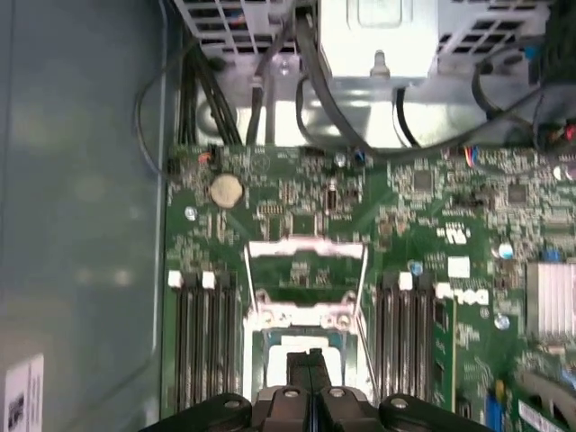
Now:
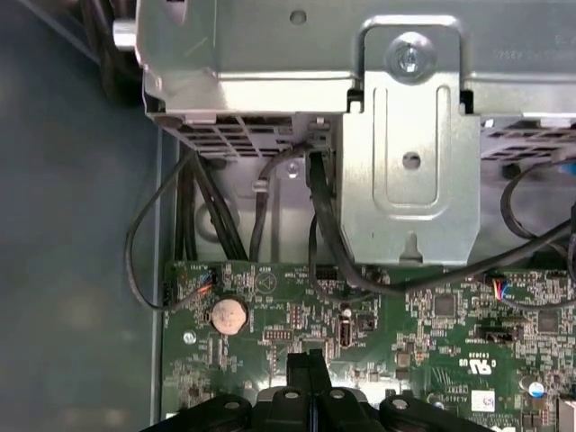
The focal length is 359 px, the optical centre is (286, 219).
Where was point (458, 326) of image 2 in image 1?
[435, 199]
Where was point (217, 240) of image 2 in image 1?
[217, 134]
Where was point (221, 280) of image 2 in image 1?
[220, 161]
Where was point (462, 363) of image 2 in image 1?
[439, 233]
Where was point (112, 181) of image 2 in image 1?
[125, 41]
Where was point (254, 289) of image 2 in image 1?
[249, 169]
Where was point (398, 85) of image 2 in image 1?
out of view
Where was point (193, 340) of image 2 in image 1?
[194, 215]
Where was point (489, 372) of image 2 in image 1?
[464, 241]
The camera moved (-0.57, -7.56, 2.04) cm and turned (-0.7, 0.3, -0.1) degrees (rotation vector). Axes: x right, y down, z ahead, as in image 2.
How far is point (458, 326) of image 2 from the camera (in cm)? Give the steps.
Same point in image 1: (435, 199)
Lens distortion: small
Corrected for the turn = (435, 199) rotated by (0.7, -0.3, 0.1) degrees = (433, 195)
Parallax in y = 195 − 326 = -131 px
Pixels from centre = 195 − 219 = -24 px
Depth = (focal length × move down − pixels from centre × move ahead) ÷ parallax = (359 × (-7.56) − (-24) × 2.04) ÷ (-131) = (-2714.04 − (-48.96)) ÷ (-131) = -2665.08 ÷ (-131) = 20.3 cm
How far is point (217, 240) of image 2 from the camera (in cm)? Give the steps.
Same point in image 1: (217, 134)
Lens distortion: small
Corrected for the turn = (217, 134) rotated by (0.7, -0.3, 0.1) degrees = (215, 129)
Parallax in y = 129 − 240 = -111 px
Pixels from centre = 129 − 219 = -90 px
Depth = (focal length × move down − pixels from centre × move ahead) ÷ parallax = (359 × (-7.56) − (-90) × 2.04) ÷ (-111) = (-2714.04 − (-183.6)) ÷ (-111) = -2530.44 ÷ (-111) = 22.8 cm
